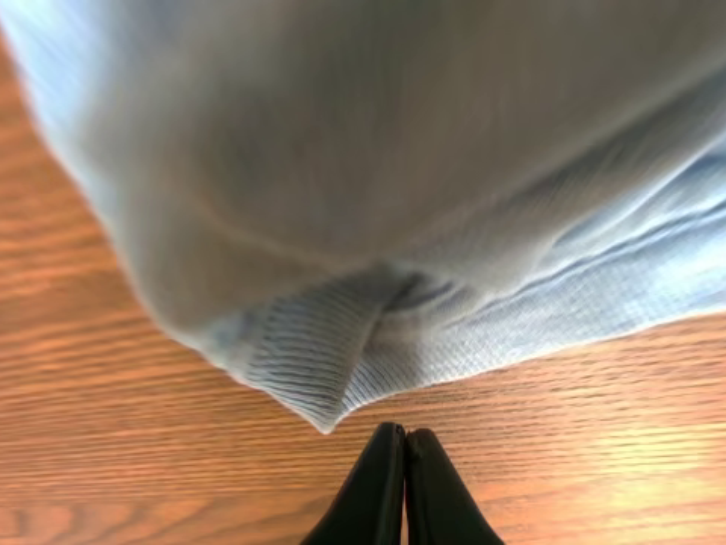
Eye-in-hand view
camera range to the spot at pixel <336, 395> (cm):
9.9
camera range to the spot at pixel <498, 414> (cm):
10.6
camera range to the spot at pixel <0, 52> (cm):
7.1
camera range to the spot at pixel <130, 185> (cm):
8.1
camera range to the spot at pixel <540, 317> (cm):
8.3
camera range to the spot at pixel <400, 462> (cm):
8.0
